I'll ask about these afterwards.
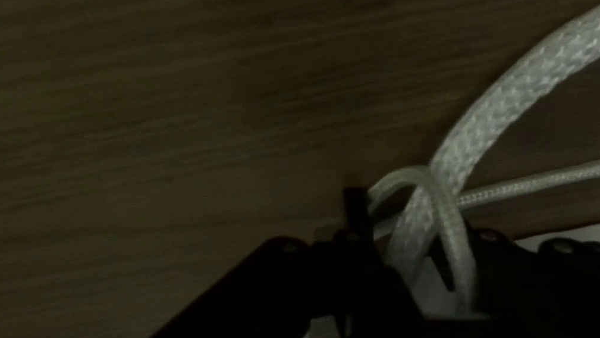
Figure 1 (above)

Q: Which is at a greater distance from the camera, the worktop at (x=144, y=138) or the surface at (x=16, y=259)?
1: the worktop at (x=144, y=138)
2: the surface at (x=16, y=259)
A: 2: the surface at (x=16, y=259)
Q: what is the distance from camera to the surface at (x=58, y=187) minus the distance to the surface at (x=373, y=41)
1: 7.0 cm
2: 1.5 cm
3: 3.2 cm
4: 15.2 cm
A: 3: 3.2 cm
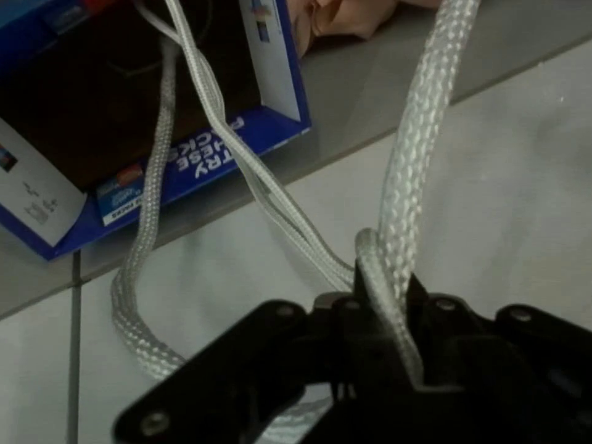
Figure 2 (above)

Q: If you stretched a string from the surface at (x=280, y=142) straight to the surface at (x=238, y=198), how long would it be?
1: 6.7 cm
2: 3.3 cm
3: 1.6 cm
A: 1: 6.7 cm
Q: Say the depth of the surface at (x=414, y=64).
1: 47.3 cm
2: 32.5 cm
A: 1: 47.3 cm
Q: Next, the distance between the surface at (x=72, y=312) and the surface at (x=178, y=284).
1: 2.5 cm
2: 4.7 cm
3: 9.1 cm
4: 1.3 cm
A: 3: 9.1 cm
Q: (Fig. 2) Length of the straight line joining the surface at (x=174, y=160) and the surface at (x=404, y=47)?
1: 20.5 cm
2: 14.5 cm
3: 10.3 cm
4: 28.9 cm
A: 4: 28.9 cm
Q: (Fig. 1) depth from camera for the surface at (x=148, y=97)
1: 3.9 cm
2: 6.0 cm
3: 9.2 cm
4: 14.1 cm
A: 4: 14.1 cm
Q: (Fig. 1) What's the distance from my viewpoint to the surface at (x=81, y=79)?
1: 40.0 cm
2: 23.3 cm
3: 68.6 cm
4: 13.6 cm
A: 4: 13.6 cm
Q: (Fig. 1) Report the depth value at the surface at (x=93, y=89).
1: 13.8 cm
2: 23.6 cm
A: 1: 13.8 cm
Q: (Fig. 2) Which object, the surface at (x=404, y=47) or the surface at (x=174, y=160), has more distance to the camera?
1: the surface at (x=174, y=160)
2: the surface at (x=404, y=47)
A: 2: the surface at (x=404, y=47)
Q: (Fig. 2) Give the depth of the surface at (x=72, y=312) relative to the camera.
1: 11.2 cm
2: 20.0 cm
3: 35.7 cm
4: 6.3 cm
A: 3: 35.7 cm
